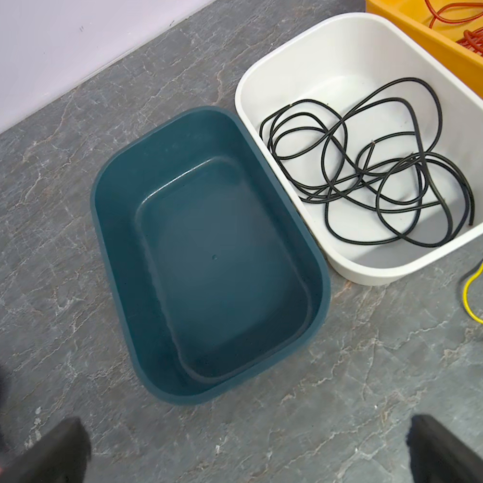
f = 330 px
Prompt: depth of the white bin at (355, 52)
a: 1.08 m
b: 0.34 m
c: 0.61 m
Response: b: 0.34 m

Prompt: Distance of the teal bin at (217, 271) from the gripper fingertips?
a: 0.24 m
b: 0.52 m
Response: a: 0.24 m

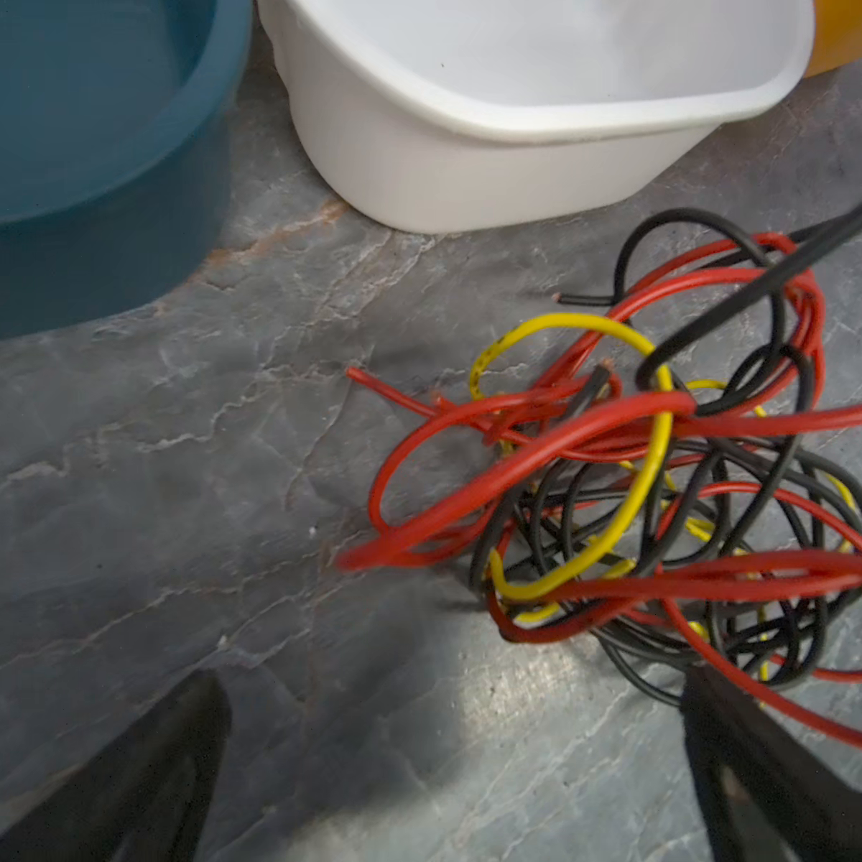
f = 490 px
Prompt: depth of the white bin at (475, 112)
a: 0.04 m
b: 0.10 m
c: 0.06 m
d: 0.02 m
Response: b: 0.10 m

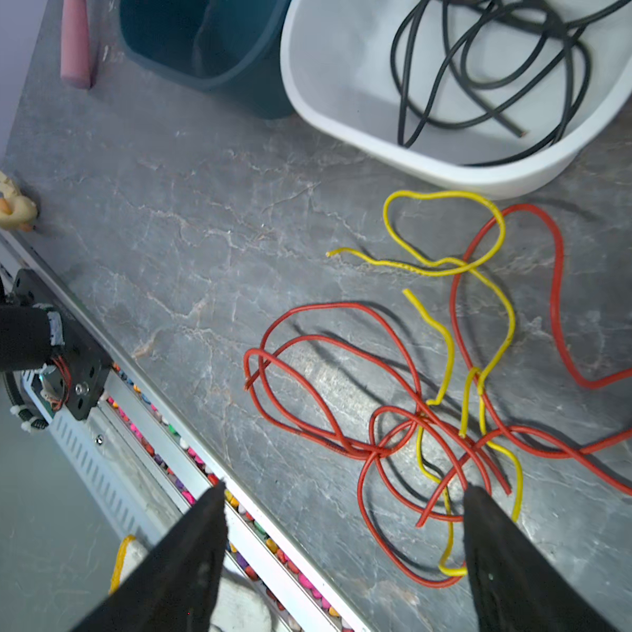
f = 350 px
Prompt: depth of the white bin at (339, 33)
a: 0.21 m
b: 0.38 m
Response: a: 0.21 m

